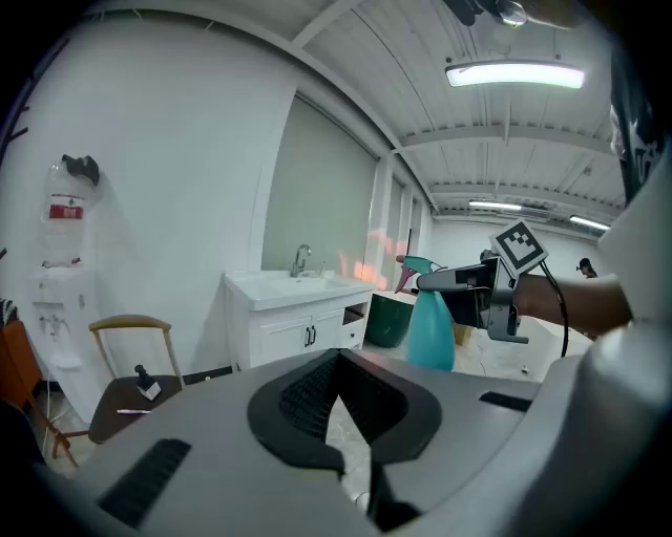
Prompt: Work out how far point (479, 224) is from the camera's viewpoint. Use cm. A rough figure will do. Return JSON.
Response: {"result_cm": 398}

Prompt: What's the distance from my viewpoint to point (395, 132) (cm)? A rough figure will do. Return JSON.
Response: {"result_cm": 193}

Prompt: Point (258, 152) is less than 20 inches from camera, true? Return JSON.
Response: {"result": false}

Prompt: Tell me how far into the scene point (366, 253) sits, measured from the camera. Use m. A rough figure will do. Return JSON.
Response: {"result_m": 2.33}

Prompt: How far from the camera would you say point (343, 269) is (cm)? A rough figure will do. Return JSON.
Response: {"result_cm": 200}

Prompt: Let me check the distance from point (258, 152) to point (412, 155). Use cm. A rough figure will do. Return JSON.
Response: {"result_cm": 285}

